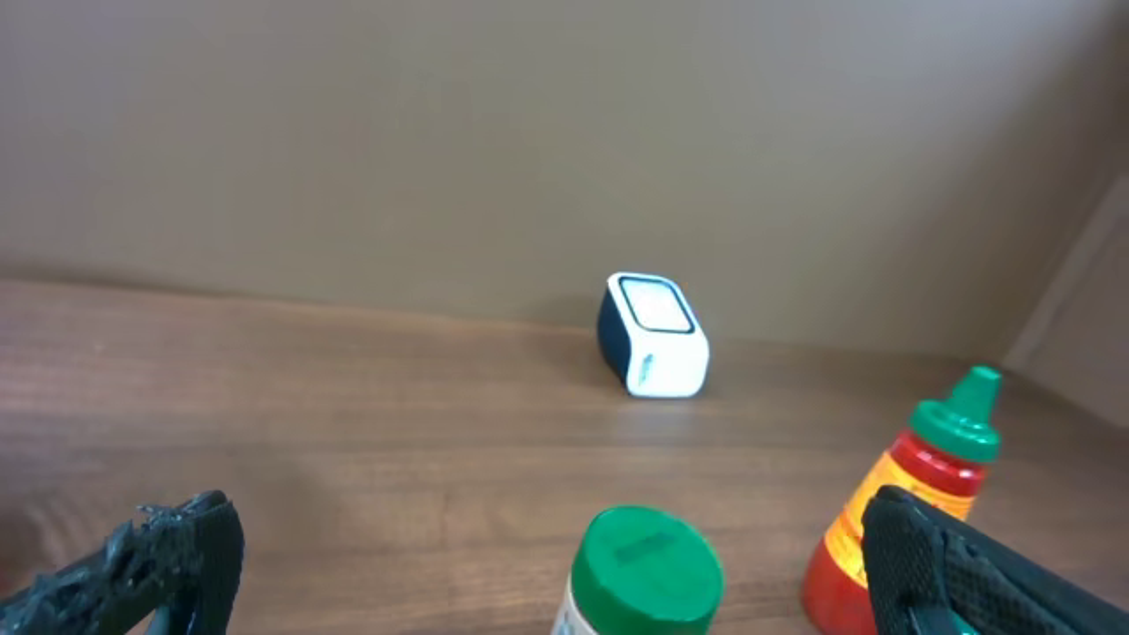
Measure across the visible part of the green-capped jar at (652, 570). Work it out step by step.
Real size ≈ 7.0 cm
Endpoints: (570, 570), (722, 570)
Apparent size = 722 - 570 = 152 px
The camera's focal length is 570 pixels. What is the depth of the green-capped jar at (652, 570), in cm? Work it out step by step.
Depth = focal length · real size / apparent size = 570 · 7.0 / 152 = 26.2 cm
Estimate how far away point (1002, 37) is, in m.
0.675
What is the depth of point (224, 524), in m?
0.088
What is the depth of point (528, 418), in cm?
49.1
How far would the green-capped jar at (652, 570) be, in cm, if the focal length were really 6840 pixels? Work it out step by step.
Depth = focal length · real size / apparent size = 6840 · 7.0 / 152 = 315.0 cm
